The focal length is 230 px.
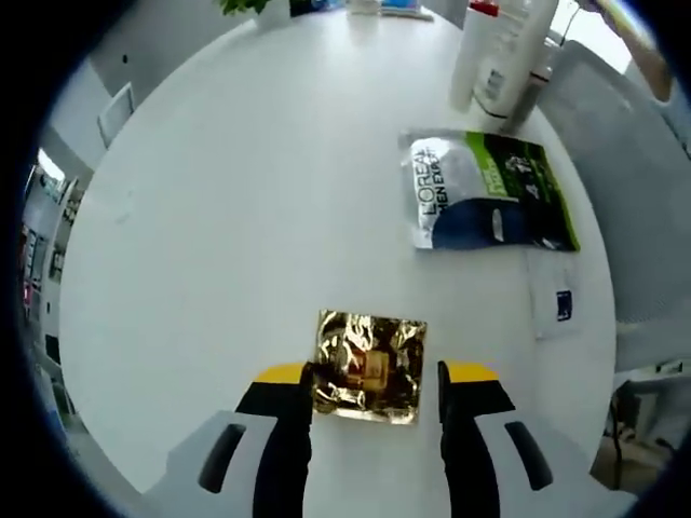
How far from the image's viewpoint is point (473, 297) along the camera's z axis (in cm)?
13.1

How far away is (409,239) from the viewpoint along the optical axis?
0.143 metres

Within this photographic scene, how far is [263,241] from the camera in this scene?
14.7 cm

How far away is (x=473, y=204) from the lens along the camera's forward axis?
5.73 inches

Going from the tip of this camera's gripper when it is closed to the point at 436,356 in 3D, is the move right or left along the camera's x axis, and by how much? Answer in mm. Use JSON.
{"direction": "right", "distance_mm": 43}

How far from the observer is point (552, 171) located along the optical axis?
0.529ft

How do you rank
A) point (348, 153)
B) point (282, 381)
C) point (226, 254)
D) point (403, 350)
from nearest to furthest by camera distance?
point (282, 381)
point (403, 350)
point (226, 254)
point (348, 153)

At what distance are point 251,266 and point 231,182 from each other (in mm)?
85

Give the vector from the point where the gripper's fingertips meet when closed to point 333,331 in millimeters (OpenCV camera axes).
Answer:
(-17, -12, 5)

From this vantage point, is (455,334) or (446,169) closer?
(455,334)

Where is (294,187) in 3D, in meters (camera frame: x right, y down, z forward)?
(-0.055, -0.059, 0.159)

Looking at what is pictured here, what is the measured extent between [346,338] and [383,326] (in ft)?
0.075

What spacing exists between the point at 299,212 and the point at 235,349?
10.4 cm

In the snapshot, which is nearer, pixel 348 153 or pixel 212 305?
pixel 212 305

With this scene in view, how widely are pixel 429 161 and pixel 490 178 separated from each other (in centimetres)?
5.1

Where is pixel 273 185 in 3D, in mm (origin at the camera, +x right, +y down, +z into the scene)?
(-73, -63, 160)

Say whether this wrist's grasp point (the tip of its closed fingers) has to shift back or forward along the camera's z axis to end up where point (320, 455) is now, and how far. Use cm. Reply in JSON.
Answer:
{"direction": "back", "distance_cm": 2.0}

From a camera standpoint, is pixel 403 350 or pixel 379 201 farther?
pixel 379 201

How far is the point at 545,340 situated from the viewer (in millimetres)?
120

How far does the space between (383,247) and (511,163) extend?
141mm

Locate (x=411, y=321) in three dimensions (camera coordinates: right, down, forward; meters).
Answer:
(0.026, 0.032, 0.129)

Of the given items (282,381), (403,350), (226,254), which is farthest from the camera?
(226,254)

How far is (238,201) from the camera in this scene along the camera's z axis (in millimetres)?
158

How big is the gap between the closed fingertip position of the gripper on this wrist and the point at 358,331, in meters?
0.013

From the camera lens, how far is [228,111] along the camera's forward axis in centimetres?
20.4

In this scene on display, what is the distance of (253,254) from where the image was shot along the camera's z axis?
144 millimetres

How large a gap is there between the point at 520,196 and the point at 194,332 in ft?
0.892
